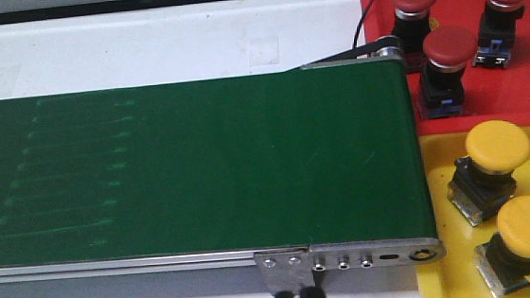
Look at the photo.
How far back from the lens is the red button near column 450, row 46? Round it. Its depth is about 34cm.
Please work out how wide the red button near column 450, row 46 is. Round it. It measures about 4cm.
